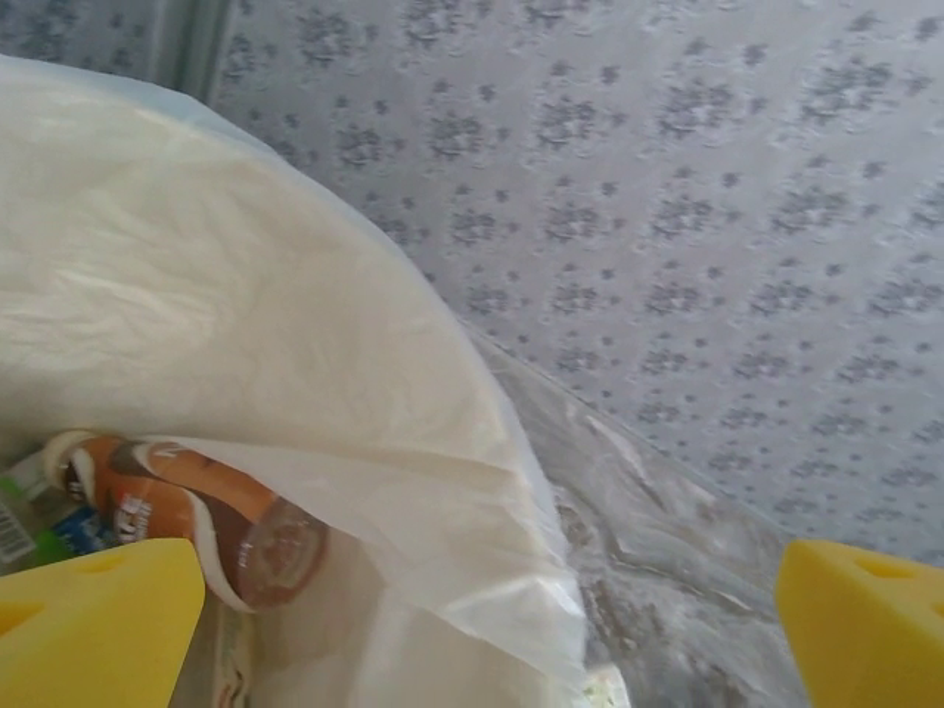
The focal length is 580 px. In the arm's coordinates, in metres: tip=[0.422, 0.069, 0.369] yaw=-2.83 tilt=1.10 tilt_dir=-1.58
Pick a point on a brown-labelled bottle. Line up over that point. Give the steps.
Brown-labelled bottle: at (223, 522)
Where the gripper would land: (228, 660)
Error right in the picture ~ -0.021 m
Error up in the picture ~ 0.046 m
Picture right, in the arm's axes = (cos(yaw), sin(yaw)) = (cos(-2.83), sin(-2.83)) = (-0.952, -0.307)
Picture up, in the arm's axes = (-sin(yaw), cos(yaw)) = (0.307, -0.952)
Move = error right * picture right + error up * picture up = -0.021 * (-0.952, -0.307) + 0.046 * (0.307, -0.952) = (0.034, -0.037) m
New position = tip + move = (0.422, 0.069) + (0.034, -0.037) = (0.456, 0.032) m
Length of the move = sqrt(0.034**2 + (-0.037)**2) = 0.050 m
Already lined up (within 0.02 m)? 0.050 >= 0.02, so no
